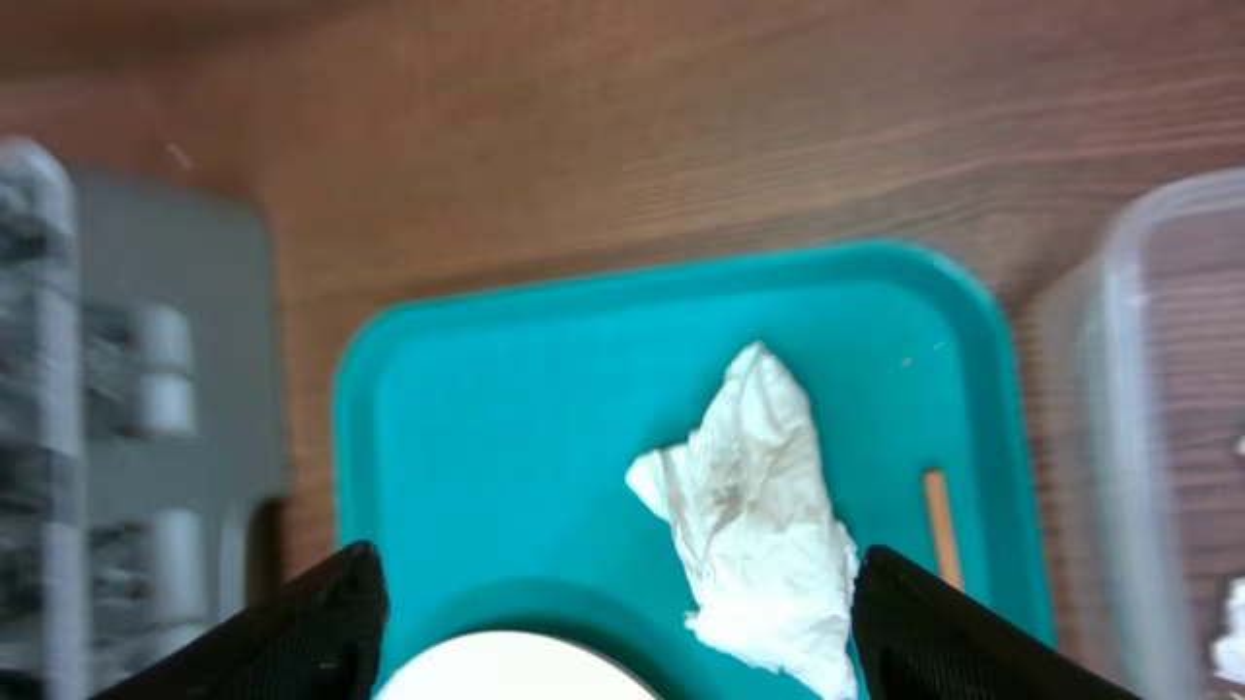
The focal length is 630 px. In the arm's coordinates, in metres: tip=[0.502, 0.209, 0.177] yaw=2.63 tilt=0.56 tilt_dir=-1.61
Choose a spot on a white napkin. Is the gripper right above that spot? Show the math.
White napkin: at (732, 485)
Going straight down, the gripper lands at: (730, 460)
Gap right in the picture ≈ 0.001 m
Gap up in the picture ≈ -0.010 m
Picture right, in the arm's axes = (cos(yaw), sin(yaw)) = (cos(2.63), sin(2.63)) = (-0.872, 0.490)
Picture up, in the arm's axes = (-sin(yaw), cos(yaw)) = (-0.490, -0.872)
Move = gap right * picture right + gap up * picture up = 0.001 * (-0.872, 0.490) + (-0.010) * (-0.490, -0.872) = (0.004, 0.009) m
New position = tip + move = (0.502, 0.209) + (0.004, 0.009) = (0.506, 0.218) m
Distance to move = sqrt(0.004^2 + 0.009^2) = 0.010 m
Lined up (within 0.02 m)? 0.010 < 0.02, so yes
